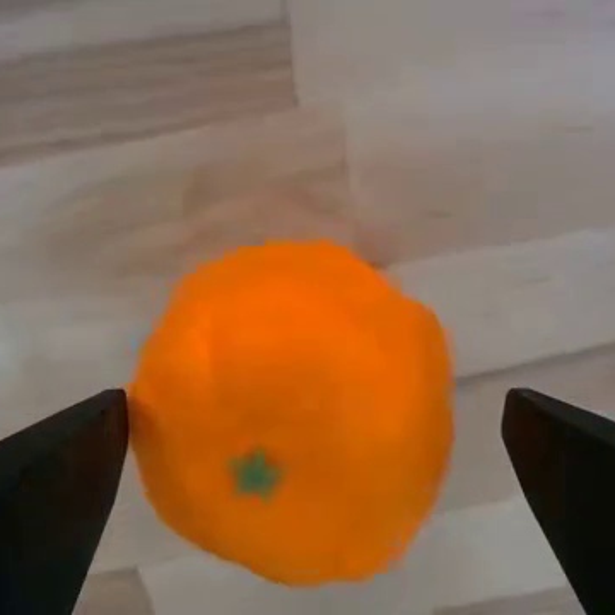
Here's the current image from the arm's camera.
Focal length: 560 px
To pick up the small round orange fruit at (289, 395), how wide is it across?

6.5 centimetres

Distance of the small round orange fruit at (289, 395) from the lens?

10.3 centimetres

